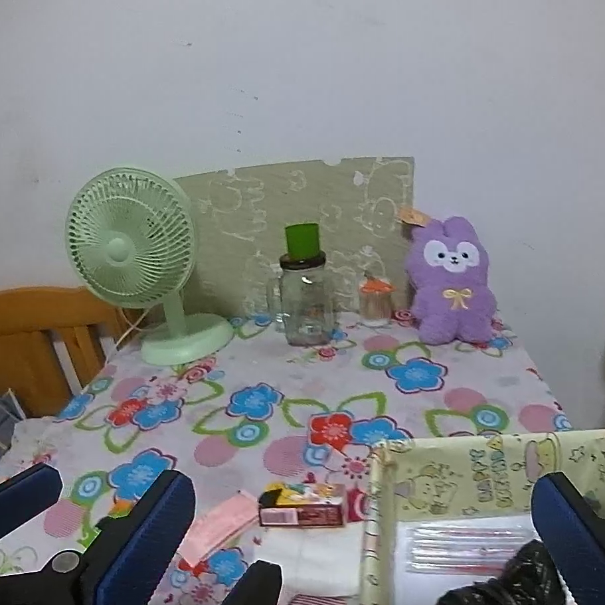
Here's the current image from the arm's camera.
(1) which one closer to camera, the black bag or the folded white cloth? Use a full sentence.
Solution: In the depth comparison of the black bag and the folded white cloth, the closer one is the black bag.
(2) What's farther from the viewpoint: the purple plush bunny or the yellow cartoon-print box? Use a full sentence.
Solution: Given the purple plush bunny and the yellow cartoon-print box, the farther one from the lens is the purple plush bunny.
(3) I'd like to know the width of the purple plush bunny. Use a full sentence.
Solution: The span of the purple plush bunny from edge to edge is 0.123 m.
